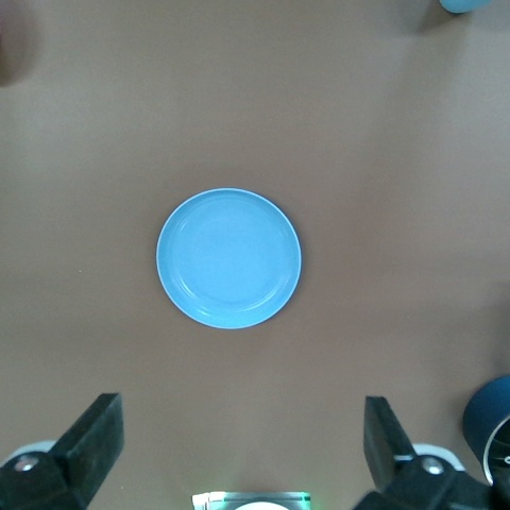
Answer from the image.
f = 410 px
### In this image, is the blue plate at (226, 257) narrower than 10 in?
Yes.

